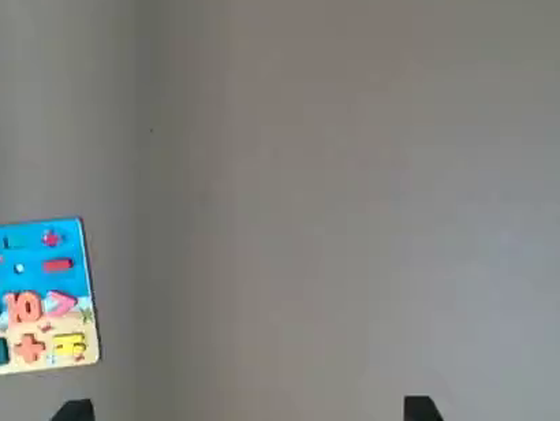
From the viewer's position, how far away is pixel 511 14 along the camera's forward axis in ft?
2.083

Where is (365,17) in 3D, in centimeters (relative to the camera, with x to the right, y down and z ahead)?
(10.2, -23.0, 63.1)

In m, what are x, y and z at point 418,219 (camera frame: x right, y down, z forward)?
(0.170, 0.011, 0.647)

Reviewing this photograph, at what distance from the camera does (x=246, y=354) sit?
0.649 m

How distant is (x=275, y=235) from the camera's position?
642 mm

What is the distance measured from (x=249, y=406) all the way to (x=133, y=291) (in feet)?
0.661

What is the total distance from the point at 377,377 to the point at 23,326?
0.436m

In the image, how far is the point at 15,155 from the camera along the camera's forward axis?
626 mm

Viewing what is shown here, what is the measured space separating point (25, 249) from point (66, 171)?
0.105 metres

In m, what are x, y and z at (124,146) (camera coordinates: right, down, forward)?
(-0.184, -0.075, 0.630)

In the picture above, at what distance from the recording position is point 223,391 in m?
0.650

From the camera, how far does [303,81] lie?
0.633m

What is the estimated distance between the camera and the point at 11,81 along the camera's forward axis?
2.037ft

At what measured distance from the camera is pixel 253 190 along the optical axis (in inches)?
25.13

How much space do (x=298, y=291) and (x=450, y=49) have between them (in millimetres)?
345

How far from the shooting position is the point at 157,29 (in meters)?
0.624

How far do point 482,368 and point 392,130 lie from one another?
0.319 meters

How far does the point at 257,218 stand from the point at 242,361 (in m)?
0.178
